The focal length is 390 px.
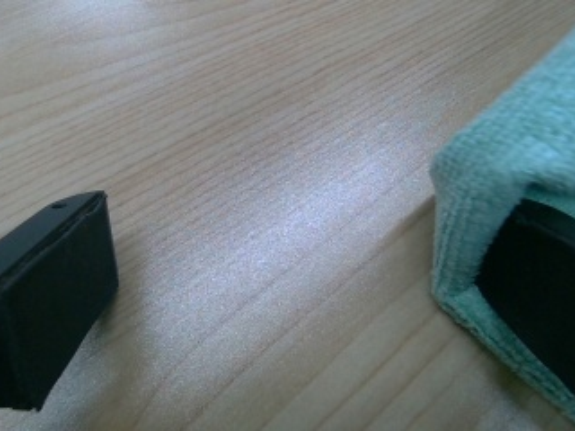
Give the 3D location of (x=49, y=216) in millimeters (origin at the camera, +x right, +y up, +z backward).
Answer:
(-46, 0, -72)

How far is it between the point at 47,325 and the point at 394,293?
0.248ft

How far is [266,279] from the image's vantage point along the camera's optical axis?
9.8 cm

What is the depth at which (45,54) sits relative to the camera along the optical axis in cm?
12.2

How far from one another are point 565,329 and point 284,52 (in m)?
0.107

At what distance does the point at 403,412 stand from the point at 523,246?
1.73 inches

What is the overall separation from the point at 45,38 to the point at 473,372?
0.524 ft

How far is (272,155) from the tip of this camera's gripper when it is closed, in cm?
2.1

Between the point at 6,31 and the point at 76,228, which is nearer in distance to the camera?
the point at 76,228

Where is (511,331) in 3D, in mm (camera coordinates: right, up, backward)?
(48, -25, -86)

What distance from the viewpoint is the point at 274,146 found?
0.114 metres

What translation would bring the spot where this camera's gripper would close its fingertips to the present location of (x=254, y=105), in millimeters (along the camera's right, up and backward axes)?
(-15, 36, -8)

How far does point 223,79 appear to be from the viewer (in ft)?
0.403

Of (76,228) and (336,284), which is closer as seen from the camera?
(76,228)

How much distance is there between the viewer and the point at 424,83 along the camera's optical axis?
12.7cm

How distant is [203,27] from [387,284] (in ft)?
0.337

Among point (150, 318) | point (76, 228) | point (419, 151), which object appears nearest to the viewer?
point (76, 228)

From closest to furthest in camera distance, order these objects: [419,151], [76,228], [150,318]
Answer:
[76,228]
[150,318]
[419,151]

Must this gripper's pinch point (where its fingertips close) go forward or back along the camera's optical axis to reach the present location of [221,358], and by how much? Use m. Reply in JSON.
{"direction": "back", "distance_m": 0.022}

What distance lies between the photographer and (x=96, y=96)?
117 millimetres

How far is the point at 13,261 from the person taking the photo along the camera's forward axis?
58 mm

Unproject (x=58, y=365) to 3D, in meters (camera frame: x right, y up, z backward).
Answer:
(-0.041, -0.027, -0.067)

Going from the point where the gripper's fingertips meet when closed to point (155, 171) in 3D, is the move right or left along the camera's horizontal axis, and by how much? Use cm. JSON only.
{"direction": "left", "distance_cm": 4.2}

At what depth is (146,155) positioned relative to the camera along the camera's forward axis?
110mm

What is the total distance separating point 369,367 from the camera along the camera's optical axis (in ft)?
0.298
